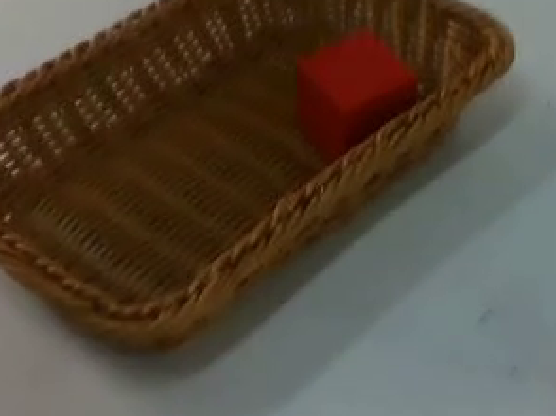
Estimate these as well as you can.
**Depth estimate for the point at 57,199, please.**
64.0 cm

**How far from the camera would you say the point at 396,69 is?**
61.2 cm

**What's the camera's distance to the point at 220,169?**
64.5 cm

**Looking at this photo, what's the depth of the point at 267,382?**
55.0 cm

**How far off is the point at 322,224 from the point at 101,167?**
13.8 cm

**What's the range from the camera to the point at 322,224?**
59.9 cm

